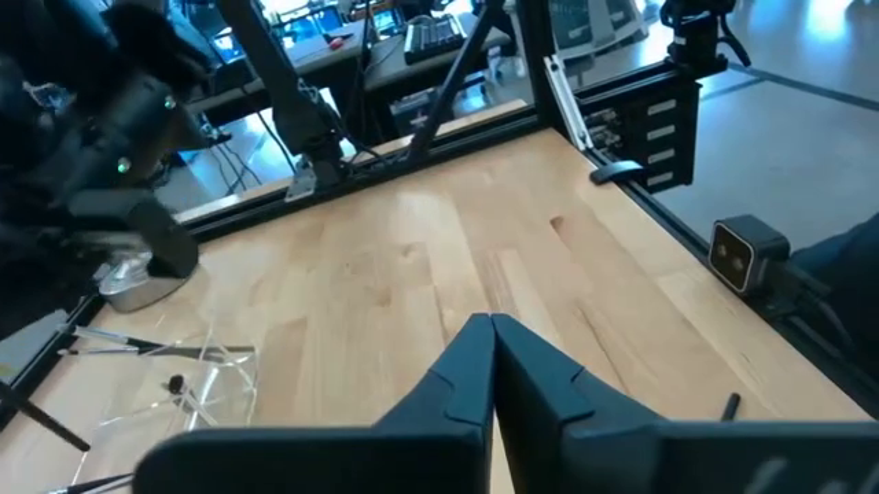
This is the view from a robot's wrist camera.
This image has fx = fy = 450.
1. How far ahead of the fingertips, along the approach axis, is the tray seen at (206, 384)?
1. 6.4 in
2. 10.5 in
2.
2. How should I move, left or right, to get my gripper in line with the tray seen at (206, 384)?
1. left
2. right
1.
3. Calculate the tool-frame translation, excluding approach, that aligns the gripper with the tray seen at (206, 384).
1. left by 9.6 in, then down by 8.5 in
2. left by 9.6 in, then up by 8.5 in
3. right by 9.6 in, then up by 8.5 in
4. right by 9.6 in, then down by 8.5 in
1.
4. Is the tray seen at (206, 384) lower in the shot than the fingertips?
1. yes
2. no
1.
